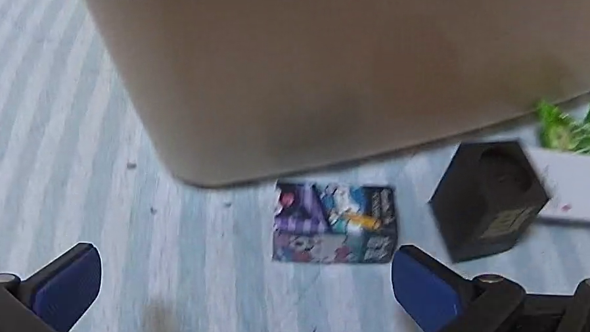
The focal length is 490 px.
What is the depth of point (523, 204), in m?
0.166
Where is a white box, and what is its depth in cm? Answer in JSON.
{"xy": [583, 191], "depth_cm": 19.1}
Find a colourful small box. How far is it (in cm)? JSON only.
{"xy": [336, 223], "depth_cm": 18.8}
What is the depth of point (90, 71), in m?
0.303
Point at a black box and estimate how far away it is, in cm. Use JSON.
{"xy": [489, 200], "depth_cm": 16.6}
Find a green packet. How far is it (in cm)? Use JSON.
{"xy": [583, 136], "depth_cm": 21.0}
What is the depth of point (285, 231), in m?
0.189
